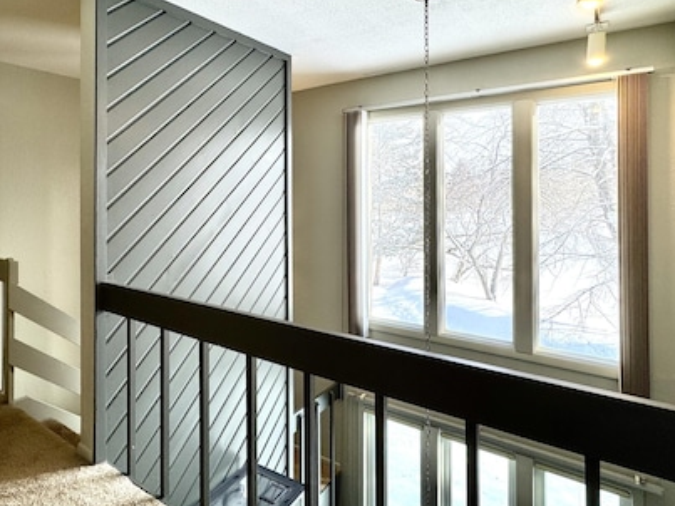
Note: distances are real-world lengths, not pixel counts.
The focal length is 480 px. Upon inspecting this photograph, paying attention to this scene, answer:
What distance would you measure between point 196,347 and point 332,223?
86.9 inches

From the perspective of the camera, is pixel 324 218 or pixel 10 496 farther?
pixel 324 218

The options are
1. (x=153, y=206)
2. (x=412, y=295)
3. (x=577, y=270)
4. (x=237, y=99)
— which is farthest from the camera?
(x=412, y=295)

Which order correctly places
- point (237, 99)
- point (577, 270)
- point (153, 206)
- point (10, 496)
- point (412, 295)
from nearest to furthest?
1. point (10, 496)
2. point (153, 206)
3. point (237, 99)
4. point (577, 270)
5. point (412, 295)

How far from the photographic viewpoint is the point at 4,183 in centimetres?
335

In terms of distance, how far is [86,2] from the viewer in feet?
6.80

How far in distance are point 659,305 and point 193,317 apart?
299 cm

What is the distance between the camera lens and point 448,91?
12.8ft

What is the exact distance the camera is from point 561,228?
3.73m

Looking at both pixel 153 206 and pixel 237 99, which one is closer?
pixel 153 206

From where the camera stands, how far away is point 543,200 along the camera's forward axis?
3.76 m

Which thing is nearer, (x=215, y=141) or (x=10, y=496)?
(x=10, y=496)

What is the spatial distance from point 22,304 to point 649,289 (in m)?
3.92

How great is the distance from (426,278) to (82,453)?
9.43ft

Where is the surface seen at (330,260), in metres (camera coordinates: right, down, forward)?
(-0.09, 0.05, 4.79)

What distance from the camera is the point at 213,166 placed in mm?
2940

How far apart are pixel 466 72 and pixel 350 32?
120cm

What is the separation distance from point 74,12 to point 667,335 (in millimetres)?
4134

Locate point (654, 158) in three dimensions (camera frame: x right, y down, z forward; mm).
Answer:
(2005, -635, 3270)

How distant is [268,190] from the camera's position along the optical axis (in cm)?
351

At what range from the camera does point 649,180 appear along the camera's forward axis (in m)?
3.28

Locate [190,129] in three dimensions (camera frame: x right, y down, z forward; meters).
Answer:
(-0.90, -0.75, 2.72)

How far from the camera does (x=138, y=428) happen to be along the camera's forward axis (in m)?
2.55
